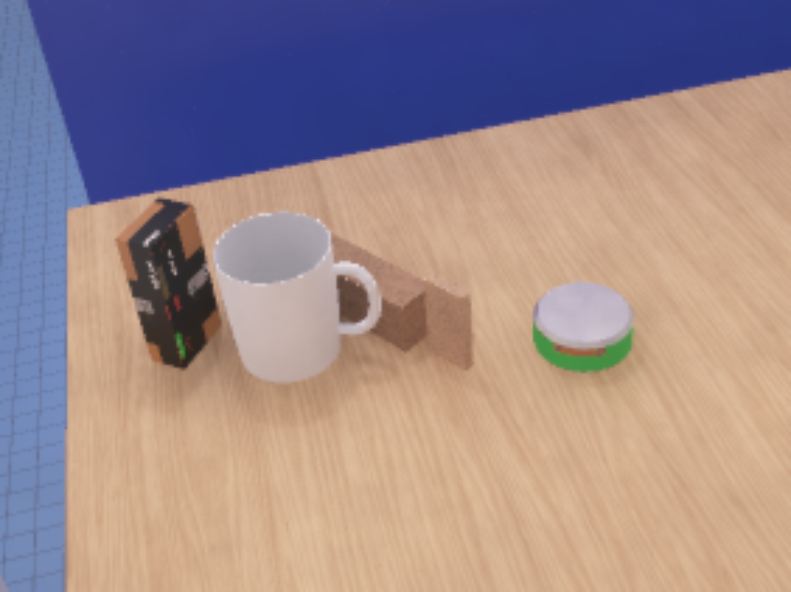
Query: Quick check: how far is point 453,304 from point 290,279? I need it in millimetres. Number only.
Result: 133
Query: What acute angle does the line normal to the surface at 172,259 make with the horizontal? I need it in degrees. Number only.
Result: 0
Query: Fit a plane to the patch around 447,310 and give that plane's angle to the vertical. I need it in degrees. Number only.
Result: 1
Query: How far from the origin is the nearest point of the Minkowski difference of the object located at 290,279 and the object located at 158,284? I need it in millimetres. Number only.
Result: 26
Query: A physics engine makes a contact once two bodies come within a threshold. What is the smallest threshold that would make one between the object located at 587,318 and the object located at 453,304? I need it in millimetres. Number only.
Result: 56
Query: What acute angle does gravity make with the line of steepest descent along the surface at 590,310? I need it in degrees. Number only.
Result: 90
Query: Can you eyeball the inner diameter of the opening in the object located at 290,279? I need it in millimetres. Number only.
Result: 95
